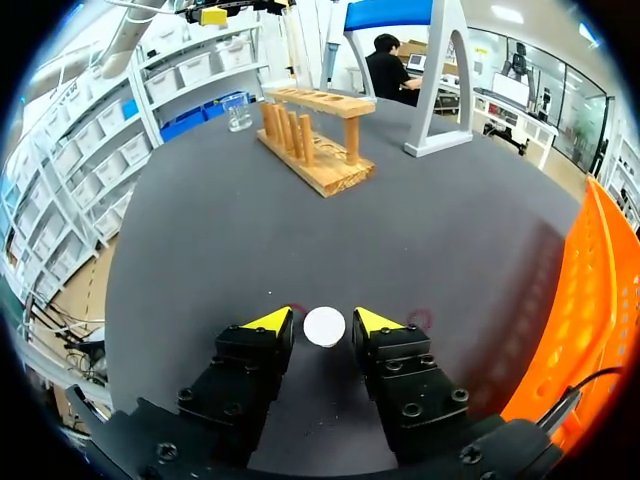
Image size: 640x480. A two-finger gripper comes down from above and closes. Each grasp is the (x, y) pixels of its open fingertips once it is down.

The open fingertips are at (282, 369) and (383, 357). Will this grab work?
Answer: No

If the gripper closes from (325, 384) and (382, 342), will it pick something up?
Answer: No

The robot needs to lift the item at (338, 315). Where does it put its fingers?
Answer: [[293, 346], [361, 321]]

